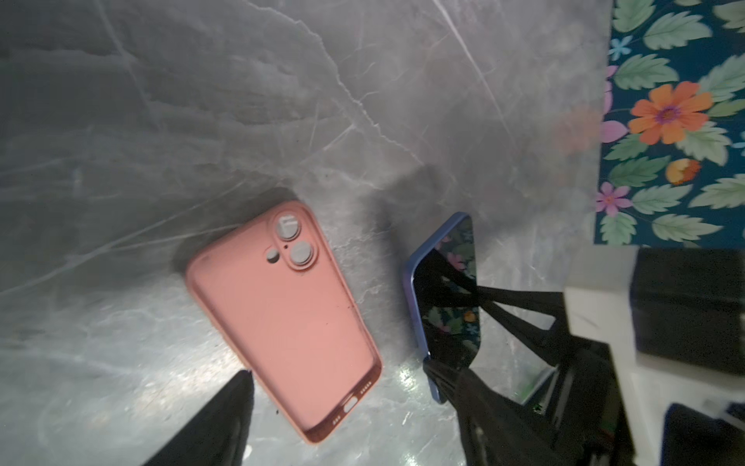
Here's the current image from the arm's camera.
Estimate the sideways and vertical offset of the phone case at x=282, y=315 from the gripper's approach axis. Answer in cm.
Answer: left 4.6 / down 2.8
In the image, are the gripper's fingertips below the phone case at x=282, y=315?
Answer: yes
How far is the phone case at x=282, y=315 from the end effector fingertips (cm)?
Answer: 8.5
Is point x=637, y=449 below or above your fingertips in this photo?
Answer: below
